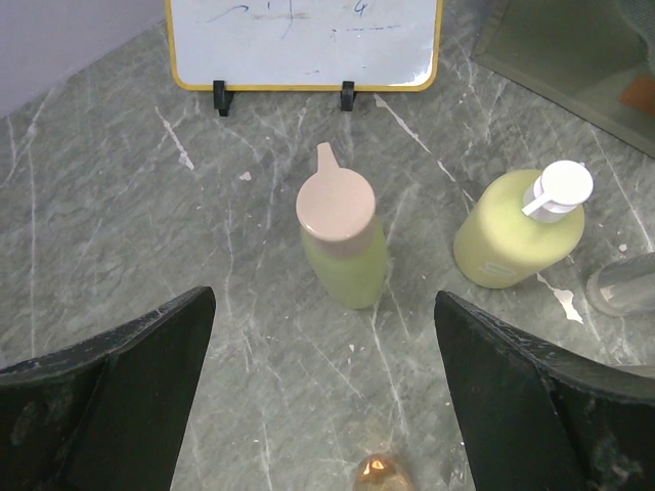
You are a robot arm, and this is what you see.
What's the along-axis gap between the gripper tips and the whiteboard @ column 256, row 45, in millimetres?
375 mm
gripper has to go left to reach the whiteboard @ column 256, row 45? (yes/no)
yes
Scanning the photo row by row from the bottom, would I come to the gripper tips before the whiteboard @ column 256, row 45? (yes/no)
yes
